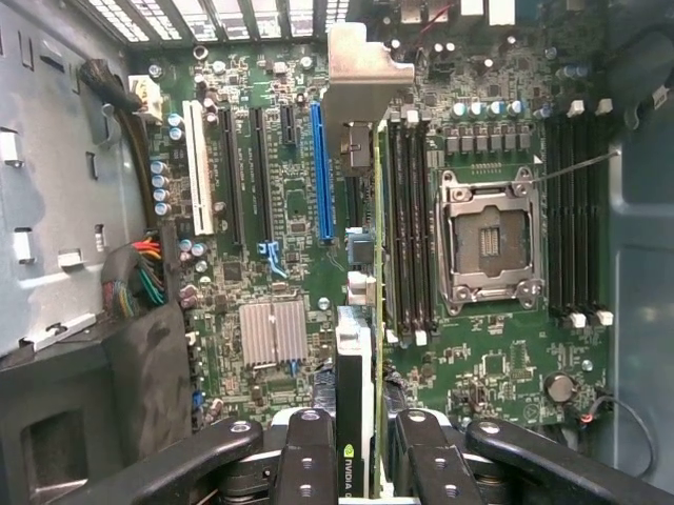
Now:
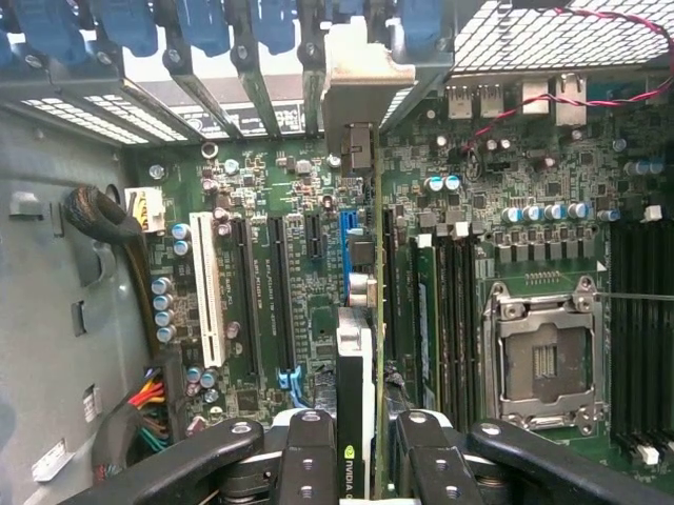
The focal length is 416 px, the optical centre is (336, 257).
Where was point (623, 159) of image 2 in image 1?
[555, 66]
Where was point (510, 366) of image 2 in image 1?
[459, 244]
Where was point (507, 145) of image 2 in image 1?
[451, 48]
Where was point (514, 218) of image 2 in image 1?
[459, 112]
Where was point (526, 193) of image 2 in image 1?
[470, 93]
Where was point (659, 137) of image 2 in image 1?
[586, 47]
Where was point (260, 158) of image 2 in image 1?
[243, 60]
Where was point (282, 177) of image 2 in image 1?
[262, 77]
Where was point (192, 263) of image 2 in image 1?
[185, 147]
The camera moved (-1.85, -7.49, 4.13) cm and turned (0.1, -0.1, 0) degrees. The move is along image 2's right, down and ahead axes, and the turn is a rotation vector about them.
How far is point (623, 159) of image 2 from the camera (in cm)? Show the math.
Match in image 1: (555, 66)
Lens distortion: small
With the camera's turn undone = (555, 66) rotated by (-0.1, 0.1, 0) degrees = (556, 67)
Disparity in y = 67 − 159 = -92 px
Pixels from centre = 67 − 257 = -190 px
Depth = (focal length × move down − pixels from centre × move ahead) ÷ disparity = (416 × (-7.49) − (-190) × 4.13) ÷ (-92) = (-3115.84 − (-784.7)) ÷ (-92) = -2331.14 ÷ (-92) = 25.3 cm
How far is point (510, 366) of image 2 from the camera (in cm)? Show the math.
Match in image 1: (459, 244)
Lens distortion: small
With the camera's turn undone = (459, 244) rotated by (-0.1, 0.1, 0) degrees = (460, 245)
Disparity in y = 245 − 366 = -121 px
Pixels from centre = 245 − 257 = -12 px
Depth = (focal length × move down − pixels from centre × move ahead) ÷ disparity = (416 × (-7.49) − (-12) × 4.13) ÷ (-121) = (-3115.84 − (-49.56)) ÷ (-121) = -3066.28 ÷ (-121) = 25.3 cm
